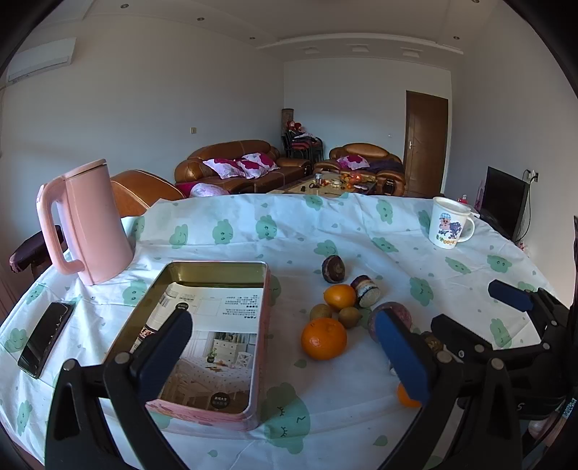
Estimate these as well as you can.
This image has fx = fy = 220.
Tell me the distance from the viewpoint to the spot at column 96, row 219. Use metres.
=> Estimated at 0.282 m.
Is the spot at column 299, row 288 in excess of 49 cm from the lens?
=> no
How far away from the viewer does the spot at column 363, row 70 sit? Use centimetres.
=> About 308.6 cm.
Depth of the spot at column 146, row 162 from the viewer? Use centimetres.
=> Roughly 203.8 cm from the viewpoint.
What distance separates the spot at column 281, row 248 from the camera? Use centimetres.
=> 40.4 cm from the camera.
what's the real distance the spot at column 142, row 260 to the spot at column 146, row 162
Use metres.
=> 2.343 m or so.
